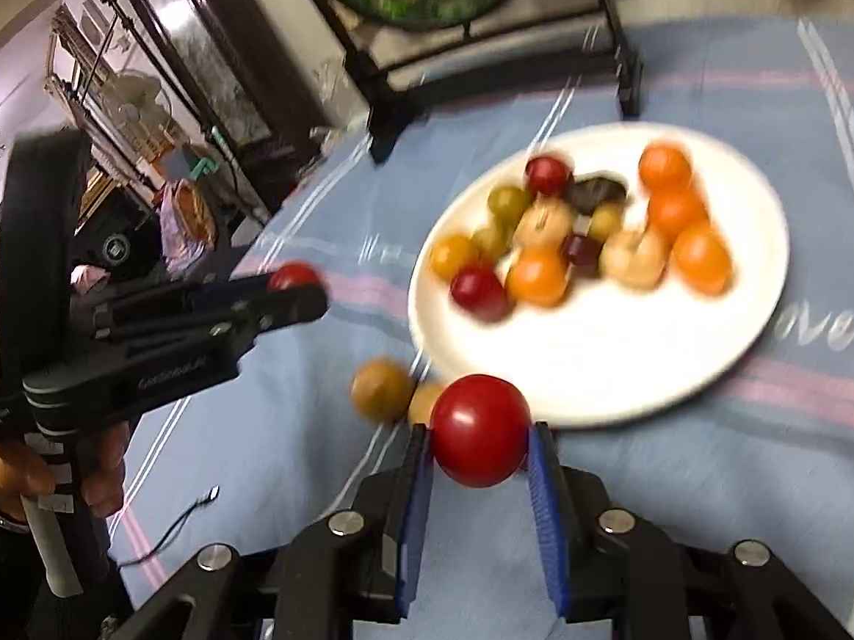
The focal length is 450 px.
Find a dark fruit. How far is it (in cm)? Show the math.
Location: (474, 289)
Endpoints: (462, 268), (496, 321)
Span in the image = √((496 − 462)² + (321 − 268)²) = 63 px
Real span ≈ 4.1 cm
Distance from the camera = focal length × real span ÷ span in the image = 450 × 4.1 ÷ 63 = 29.3 cm
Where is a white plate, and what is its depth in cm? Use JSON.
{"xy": [613, 355], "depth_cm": 25.5}
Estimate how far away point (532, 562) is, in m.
0.206
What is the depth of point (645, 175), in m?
0.288
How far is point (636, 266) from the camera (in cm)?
25.6
